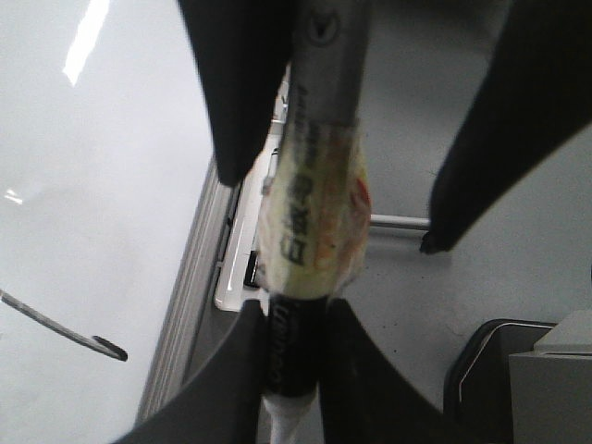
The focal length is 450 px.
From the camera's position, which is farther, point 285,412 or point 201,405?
point 285,412

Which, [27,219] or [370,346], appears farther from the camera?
[27,219]

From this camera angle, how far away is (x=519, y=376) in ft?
2.38

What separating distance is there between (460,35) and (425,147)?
0.40 m

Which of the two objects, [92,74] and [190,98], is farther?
[190,98]

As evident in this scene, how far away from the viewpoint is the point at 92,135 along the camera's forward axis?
0.771 ft

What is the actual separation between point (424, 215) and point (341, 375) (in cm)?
108.1

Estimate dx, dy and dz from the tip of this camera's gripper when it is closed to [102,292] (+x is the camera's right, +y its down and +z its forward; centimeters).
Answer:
(-9.4, 1.0, 10.6)

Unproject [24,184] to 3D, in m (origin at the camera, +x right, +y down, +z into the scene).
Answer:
(-0.124, -0.009, 0.210)

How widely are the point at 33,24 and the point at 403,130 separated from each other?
1098mm

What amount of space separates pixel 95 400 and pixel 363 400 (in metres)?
0.18

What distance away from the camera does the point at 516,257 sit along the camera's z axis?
1.04 meters

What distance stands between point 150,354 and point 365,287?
0.88 metres

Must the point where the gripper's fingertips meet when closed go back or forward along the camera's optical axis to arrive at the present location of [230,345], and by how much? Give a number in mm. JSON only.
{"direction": "back", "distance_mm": 28}

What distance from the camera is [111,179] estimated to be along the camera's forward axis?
0.24 metres

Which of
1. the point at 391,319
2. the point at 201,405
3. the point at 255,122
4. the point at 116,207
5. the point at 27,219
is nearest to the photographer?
the point at 201,405

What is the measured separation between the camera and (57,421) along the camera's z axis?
0.652 ft

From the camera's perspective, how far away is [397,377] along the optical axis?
0.258ft

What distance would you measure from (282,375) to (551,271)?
1.07m

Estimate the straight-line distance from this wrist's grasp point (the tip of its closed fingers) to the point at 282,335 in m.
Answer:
0.01

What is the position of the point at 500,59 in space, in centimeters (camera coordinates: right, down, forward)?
(3.0, -2.1, 6.7)

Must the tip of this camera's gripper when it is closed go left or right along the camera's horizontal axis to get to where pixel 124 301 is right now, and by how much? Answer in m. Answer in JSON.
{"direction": "left", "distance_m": 0.085}

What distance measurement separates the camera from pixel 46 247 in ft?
0.69

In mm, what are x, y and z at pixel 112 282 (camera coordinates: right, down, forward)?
(-91, 39, 226)

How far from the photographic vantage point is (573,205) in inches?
42.52

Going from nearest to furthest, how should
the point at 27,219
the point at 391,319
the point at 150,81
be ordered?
the point at 27,219, the point at 150,81, the point at 391,319

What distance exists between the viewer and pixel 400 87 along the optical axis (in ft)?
4.26
